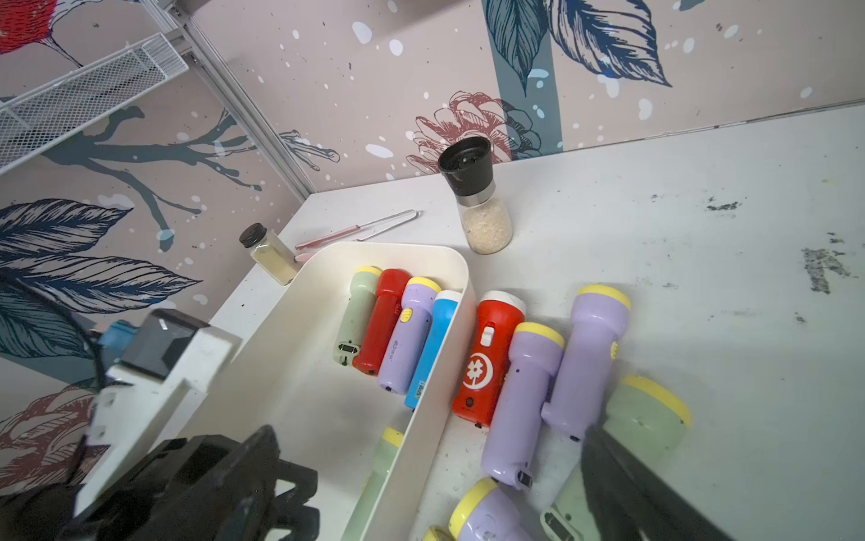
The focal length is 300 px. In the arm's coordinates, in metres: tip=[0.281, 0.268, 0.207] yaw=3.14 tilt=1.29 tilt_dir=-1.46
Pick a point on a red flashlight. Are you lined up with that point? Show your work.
Red flashlight: pixel (394, 278)
Spot straight below the gripper: (520, 528)
Offset right in the image ≈ -0.106 m
Offset up in the image ≈ 0.233 m
Image right, in the arm's axes = (cos(yaw), sin(yaw)) = (cos(3.14), sin(3.14)) = (-1.000, 0.002)
Image up, in the arm's axes = (-sin(yaw), cos(yaw)) = (-0.002, -1.000)
Move = offset right × image right + offset up × image up = -0.106 × (-1.000, 0.002) + 0.233 × (-0.002, -1.000) = (0.106, -0.233) m
Target = tip + move = (0.281, 0.268) + (0.106, -0.233) = (0.387, 0.035) m
Length of the move = √(0.106² + (-0.233)²) = 0.256 m
Lined up (within 0.02 m)? 0.256 ≥ 0.02, so no
